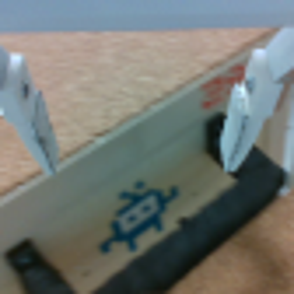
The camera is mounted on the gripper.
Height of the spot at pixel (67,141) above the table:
0.0 centimetres
